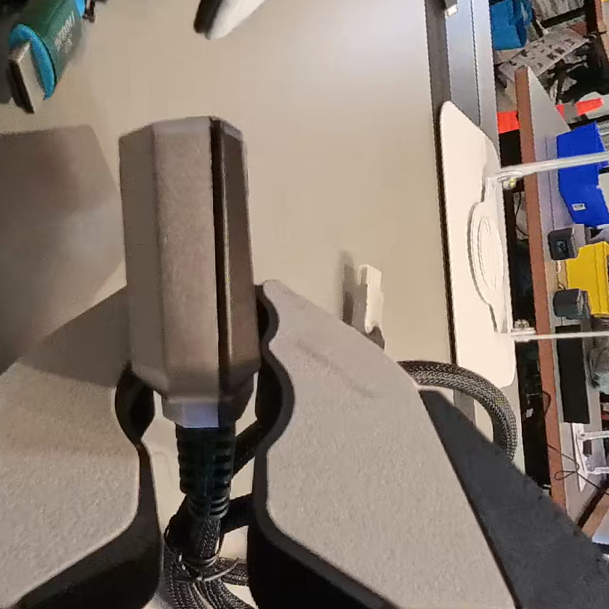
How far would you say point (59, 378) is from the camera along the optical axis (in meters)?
0.09

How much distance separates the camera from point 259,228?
0.25 m

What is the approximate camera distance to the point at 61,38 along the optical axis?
145 mm

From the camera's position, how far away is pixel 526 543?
74mm

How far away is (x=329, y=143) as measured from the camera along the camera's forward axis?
1.038 ft

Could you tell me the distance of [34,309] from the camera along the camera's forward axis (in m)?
0.15

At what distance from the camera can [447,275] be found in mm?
458
